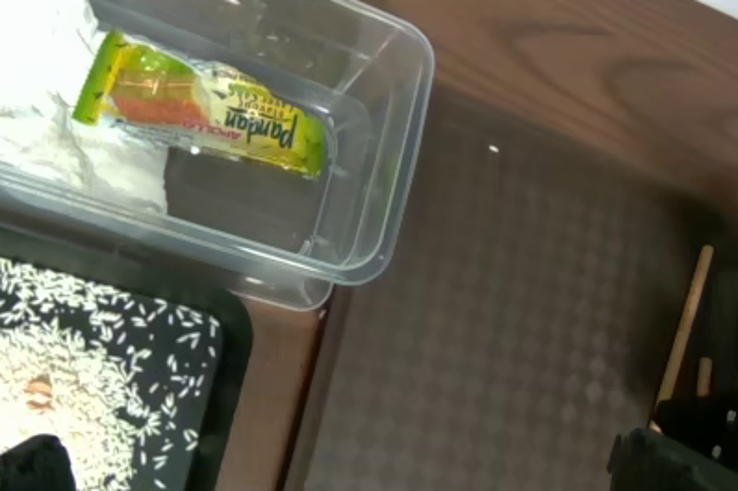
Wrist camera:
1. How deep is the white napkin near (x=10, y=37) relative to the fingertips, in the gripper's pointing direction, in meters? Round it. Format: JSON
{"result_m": 0.24}
